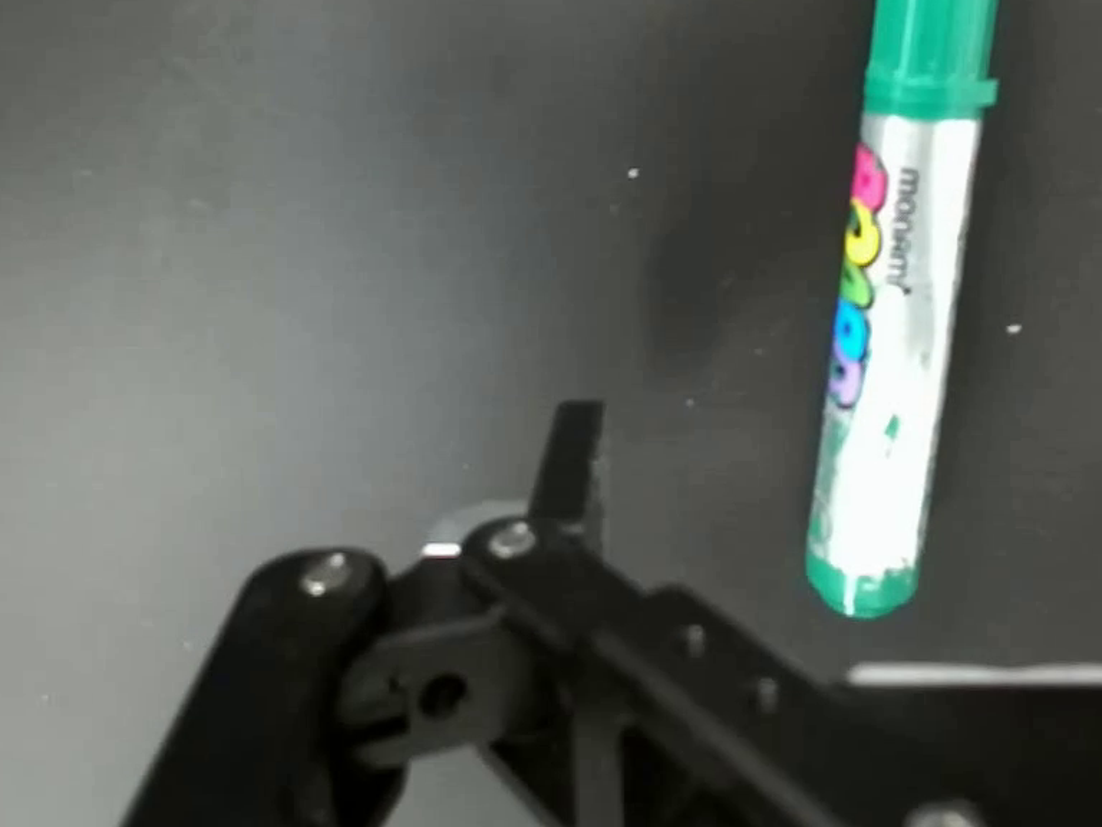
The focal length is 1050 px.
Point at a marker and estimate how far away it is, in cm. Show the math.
Pixel: (911, 243)
Edges: (847, 228), (964, 243)
Apparent span = √((964 − 847)² + (243 − 228)²) = 118 px
Real span ≈ 1.7 cm
Depth = focal length × real span ÷ apparent span = 1050 × 1.7 ÷ 118 = 15.1 cm
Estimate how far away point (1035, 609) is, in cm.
20.2
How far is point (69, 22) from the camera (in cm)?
15.0
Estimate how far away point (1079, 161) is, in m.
0.167
